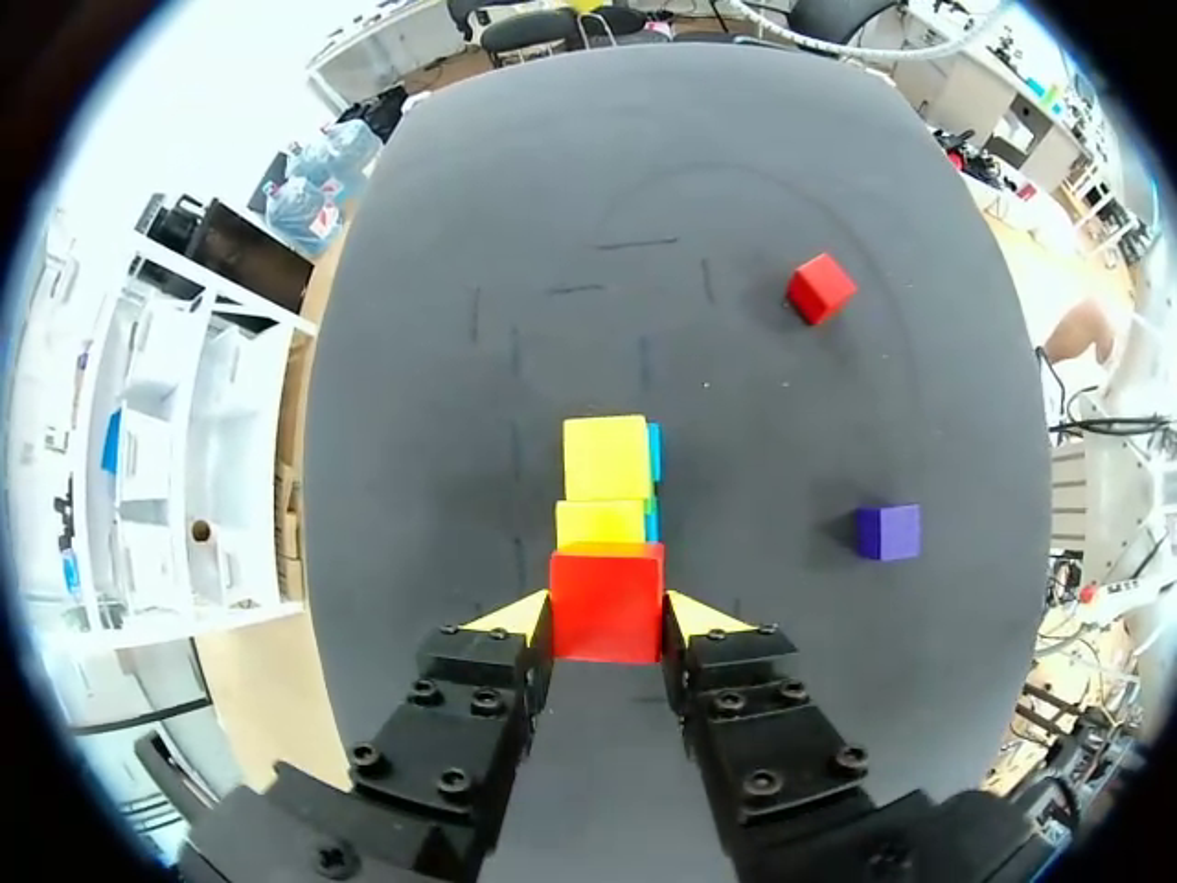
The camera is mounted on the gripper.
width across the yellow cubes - 0.032 metres
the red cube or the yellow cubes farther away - the yellow cubes
